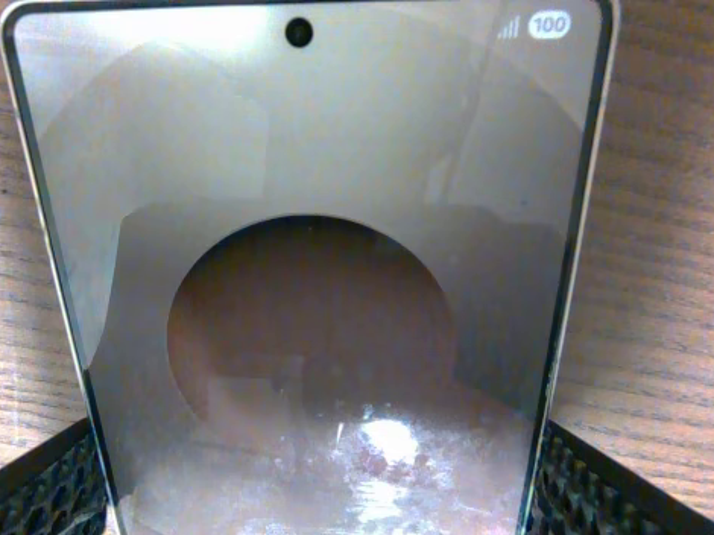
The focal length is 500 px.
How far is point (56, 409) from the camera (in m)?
0.094
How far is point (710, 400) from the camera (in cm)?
9.2
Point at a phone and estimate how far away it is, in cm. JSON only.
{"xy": [312, 160], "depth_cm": 7.0}
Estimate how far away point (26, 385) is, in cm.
9.2
